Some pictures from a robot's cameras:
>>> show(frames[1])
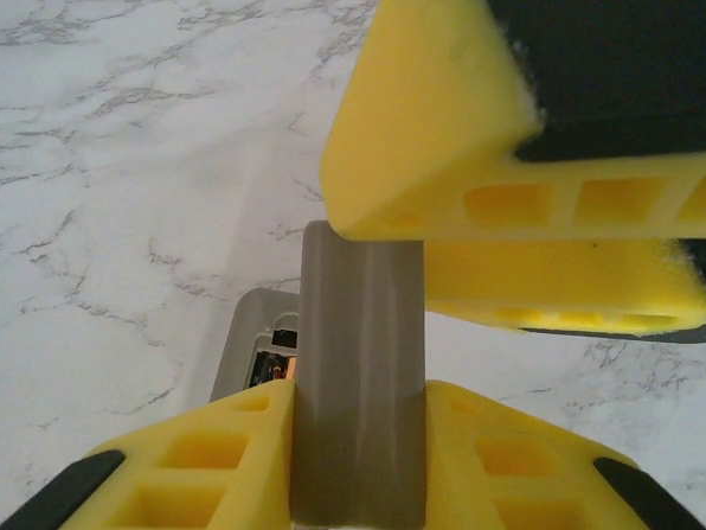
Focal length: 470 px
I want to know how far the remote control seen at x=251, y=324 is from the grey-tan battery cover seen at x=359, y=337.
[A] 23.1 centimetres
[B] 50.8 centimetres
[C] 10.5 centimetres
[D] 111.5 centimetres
C
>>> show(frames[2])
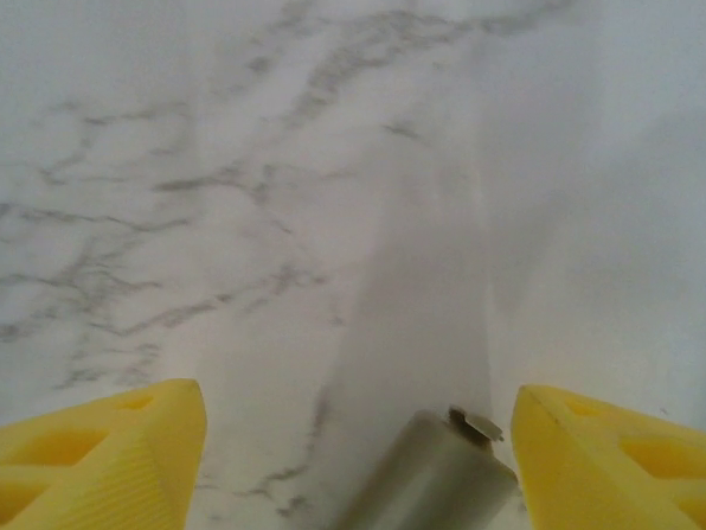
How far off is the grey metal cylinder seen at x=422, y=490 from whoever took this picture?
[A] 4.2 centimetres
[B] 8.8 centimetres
B
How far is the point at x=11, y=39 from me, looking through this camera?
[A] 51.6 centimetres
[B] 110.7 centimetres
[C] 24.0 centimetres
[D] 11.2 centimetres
D
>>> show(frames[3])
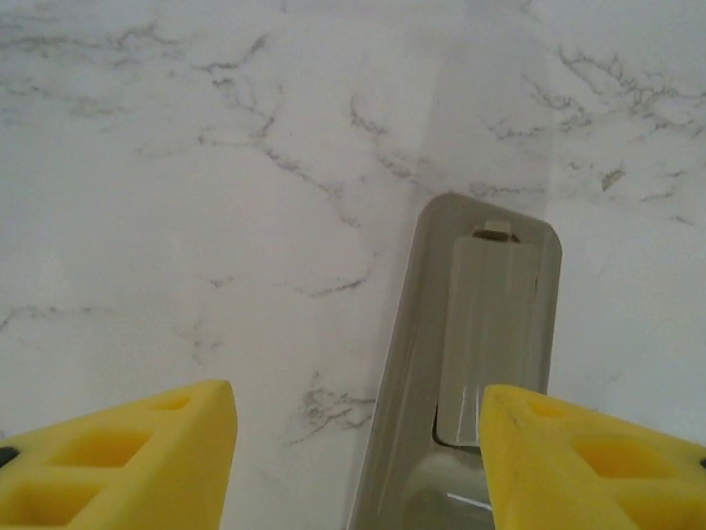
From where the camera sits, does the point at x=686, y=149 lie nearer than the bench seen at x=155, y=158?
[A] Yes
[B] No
B
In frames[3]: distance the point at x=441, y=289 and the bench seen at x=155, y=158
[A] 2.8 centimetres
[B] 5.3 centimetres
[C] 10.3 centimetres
C
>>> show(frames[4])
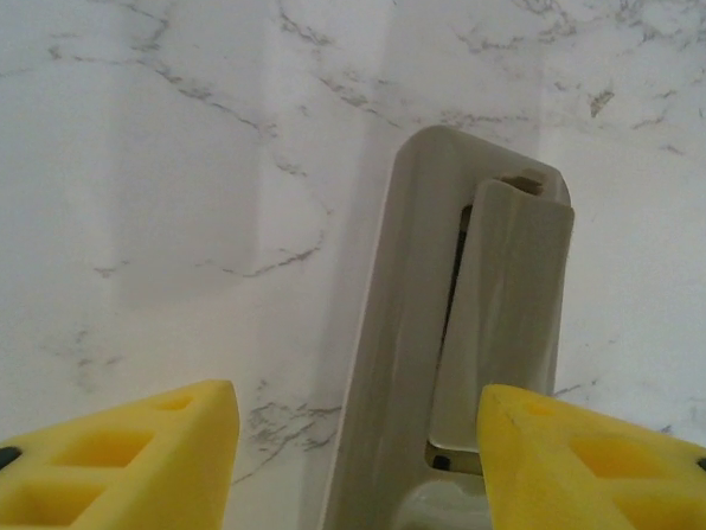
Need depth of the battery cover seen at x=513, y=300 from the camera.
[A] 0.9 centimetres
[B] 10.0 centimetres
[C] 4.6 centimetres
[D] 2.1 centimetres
B
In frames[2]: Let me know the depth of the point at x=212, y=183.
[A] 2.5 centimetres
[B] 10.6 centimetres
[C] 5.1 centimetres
B
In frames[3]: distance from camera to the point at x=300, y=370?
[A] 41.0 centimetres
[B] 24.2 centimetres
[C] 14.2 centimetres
C
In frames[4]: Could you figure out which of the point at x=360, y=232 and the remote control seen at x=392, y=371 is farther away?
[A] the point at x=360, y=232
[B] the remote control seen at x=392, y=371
A
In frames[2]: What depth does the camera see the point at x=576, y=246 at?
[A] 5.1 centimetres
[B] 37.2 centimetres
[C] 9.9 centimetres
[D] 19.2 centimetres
C
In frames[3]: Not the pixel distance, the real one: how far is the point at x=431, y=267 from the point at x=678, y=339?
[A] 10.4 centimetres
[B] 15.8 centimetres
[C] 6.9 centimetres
A
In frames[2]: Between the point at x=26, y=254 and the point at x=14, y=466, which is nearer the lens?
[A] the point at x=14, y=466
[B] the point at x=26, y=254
A
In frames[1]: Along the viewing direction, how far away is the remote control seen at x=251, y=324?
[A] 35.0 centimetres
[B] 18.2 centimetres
B
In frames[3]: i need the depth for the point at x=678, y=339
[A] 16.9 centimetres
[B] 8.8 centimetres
A
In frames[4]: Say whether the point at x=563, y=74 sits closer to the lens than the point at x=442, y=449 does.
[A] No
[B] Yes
A
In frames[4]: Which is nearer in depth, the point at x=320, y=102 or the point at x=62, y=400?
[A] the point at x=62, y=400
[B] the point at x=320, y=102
A
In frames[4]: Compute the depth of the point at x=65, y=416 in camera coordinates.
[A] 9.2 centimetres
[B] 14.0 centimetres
A
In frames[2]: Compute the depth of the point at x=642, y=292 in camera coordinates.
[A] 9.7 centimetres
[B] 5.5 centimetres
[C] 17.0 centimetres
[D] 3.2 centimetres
A
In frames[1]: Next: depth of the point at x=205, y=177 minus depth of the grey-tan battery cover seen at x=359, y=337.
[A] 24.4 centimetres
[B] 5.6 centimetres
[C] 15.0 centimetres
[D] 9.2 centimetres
C
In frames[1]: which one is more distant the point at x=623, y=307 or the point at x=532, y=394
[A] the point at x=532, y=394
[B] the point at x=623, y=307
A
